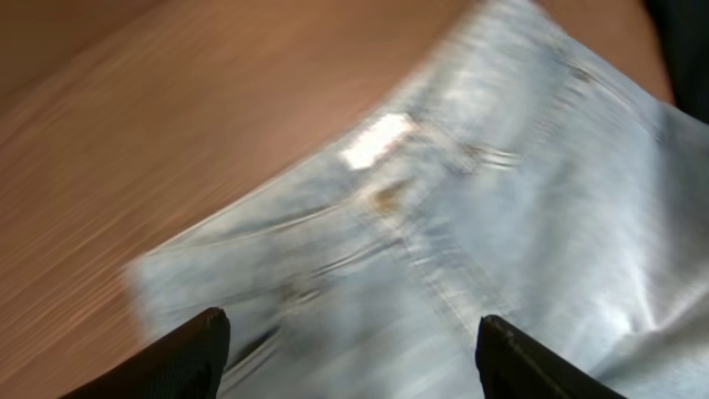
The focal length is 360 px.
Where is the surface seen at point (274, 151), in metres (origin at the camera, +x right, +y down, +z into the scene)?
(-0.060, -0.036, 0.266)

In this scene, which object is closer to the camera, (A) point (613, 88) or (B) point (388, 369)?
(B) point (388, 369)

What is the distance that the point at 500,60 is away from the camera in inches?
11.29

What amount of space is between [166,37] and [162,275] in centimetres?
17.7

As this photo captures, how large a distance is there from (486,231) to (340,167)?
0.119 metres

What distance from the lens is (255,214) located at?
25.9 centimetres

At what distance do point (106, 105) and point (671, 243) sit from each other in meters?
0.443

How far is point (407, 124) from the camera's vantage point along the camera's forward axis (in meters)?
0.275

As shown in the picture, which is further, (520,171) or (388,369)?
(520,171)

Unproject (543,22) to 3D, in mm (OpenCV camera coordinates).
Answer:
(154, -146, 293)

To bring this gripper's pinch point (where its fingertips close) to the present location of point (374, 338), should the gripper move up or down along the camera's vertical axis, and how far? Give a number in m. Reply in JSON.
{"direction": "down", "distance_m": 0.064}

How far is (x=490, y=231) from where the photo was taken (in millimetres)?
271

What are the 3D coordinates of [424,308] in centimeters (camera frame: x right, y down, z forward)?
(5.0, 7.8, 26.1)

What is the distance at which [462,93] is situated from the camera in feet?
0.922

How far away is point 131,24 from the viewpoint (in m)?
0.267

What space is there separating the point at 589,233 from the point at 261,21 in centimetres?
30.1

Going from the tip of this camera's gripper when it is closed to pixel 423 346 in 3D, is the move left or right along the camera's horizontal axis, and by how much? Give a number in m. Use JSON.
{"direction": "right", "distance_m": 0.050}

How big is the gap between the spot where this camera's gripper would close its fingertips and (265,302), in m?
0.174

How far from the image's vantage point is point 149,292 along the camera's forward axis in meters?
0.248

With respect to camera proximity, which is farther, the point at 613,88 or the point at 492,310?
the point at 613,88

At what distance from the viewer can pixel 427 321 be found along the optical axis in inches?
10.22

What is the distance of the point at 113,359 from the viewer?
0.242 m

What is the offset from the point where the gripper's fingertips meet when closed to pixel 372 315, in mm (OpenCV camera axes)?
(13, 48, 162)

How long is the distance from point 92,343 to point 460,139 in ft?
0.980

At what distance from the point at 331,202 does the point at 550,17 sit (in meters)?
0.236
